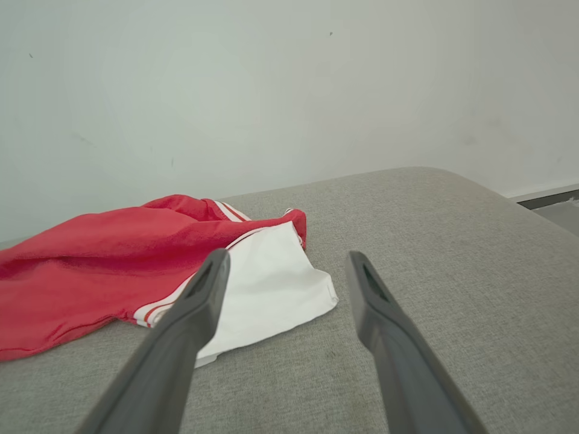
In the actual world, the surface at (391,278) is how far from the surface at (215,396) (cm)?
15.2
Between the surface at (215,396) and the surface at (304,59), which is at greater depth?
surface at (304,59)
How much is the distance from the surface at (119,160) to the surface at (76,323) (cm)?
48.6
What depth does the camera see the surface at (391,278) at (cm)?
24.0
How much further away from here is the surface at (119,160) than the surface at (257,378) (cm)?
43.7
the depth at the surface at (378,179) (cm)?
42.0
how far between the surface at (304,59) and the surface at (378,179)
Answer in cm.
31.6
